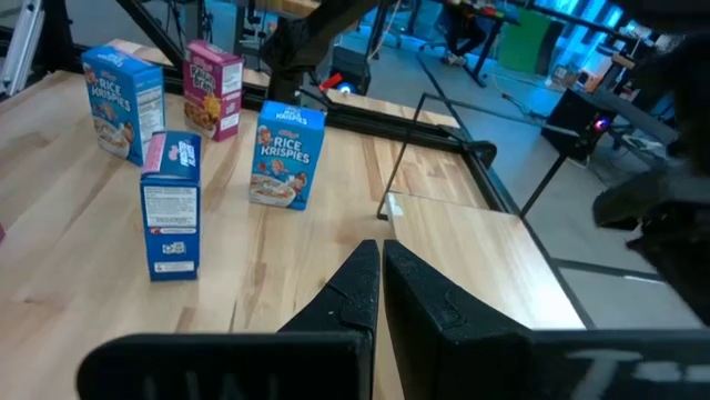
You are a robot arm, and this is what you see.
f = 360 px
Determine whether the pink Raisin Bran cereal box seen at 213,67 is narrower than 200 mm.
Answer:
Yes
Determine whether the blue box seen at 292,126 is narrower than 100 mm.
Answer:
Yes
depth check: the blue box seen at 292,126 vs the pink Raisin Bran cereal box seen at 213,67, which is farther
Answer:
The pink Raisin Bran cereal box
